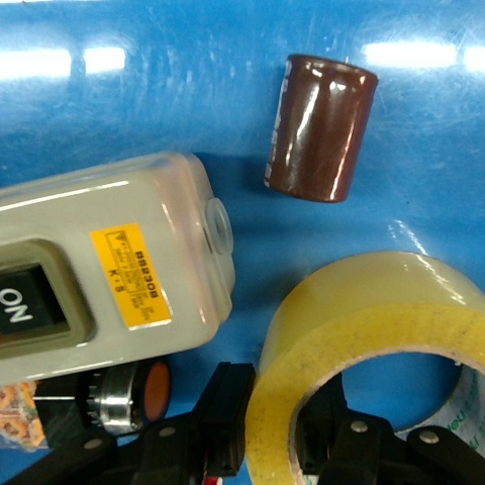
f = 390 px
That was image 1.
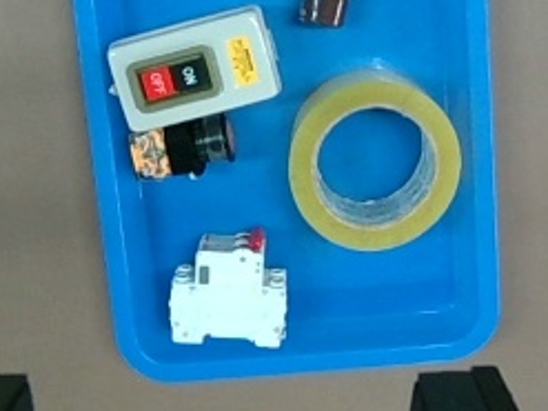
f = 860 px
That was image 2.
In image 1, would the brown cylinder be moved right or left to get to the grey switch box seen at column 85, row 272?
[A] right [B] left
B
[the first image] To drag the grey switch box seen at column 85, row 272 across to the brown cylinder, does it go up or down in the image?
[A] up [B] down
A
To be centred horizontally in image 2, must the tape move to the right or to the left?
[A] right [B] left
B
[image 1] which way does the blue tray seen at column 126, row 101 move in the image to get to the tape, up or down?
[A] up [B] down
B
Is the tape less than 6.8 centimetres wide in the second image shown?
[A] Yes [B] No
B
